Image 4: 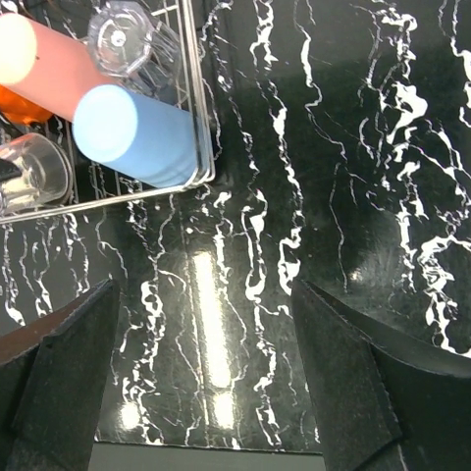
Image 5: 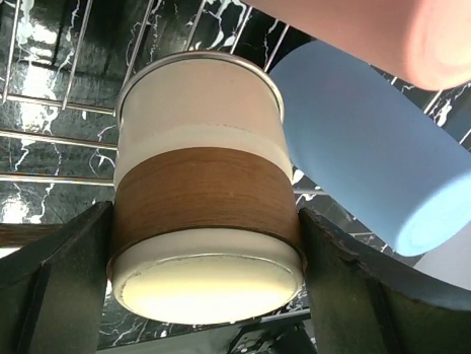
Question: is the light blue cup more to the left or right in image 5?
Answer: right

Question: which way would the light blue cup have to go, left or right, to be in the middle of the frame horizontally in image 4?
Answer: right

